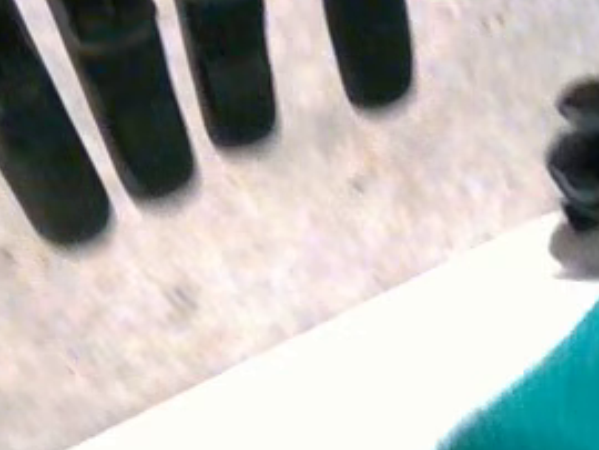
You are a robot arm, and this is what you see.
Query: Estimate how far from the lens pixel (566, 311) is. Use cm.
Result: 56.1 centimetres.
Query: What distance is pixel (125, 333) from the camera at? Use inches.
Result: 26.5 inches.
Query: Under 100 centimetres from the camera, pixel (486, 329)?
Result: Yes.
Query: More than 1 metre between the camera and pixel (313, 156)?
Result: No.
